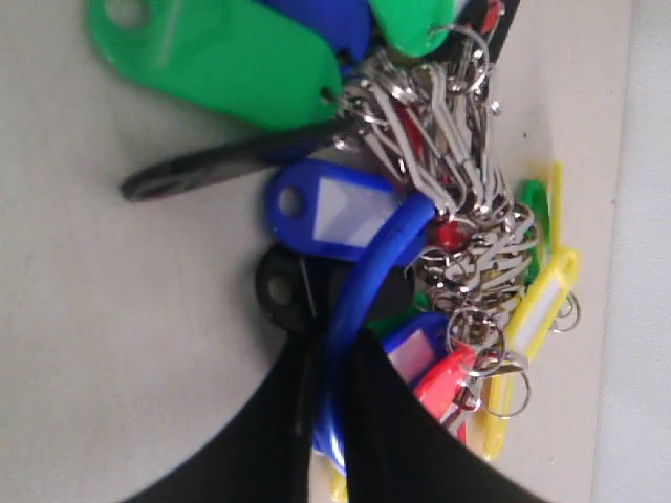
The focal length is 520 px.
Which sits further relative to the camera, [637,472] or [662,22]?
[637,472]

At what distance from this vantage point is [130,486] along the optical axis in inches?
4.12

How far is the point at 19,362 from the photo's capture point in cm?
8.7

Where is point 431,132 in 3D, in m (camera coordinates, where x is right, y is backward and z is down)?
(0.023, -0.121, -0.023)

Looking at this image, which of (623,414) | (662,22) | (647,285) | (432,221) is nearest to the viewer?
(432,221)

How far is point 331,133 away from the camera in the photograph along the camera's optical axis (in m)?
0.103

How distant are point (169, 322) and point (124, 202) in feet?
0.085

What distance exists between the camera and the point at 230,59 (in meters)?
0.091

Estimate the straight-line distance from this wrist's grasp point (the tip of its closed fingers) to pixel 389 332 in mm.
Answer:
22

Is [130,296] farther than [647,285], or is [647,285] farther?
[647,285]

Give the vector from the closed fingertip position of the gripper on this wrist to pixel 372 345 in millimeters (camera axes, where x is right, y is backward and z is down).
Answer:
(9, 13, -8)

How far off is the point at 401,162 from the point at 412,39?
0.088ft

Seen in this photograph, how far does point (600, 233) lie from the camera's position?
0.239m

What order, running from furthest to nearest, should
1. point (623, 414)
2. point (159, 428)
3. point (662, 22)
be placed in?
point (623, 414)
point (662, 22)
point (159, 428)

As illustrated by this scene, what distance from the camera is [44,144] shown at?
0.084 meters

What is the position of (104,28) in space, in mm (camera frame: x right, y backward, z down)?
(-36, -81, -31)

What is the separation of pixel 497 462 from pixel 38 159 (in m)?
0.201

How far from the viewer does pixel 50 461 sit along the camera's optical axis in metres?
0.093

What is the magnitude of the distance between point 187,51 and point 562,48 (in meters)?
0.150

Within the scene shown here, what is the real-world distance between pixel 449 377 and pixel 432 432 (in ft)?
0.226

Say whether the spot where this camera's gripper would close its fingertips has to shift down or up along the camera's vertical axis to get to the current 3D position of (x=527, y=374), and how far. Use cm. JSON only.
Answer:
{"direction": "down", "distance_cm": 2.8}

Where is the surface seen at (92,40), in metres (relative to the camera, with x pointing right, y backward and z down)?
(-0.039, -0.085, -0.031)

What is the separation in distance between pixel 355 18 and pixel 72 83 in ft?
0.184

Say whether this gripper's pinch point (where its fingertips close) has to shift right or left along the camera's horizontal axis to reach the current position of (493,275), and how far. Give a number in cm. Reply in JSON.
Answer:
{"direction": "right", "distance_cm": 4.6}

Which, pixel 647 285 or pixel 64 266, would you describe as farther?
pixel 647 285

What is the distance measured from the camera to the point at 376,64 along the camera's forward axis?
0.365 ft

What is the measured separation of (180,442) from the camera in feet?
0.363
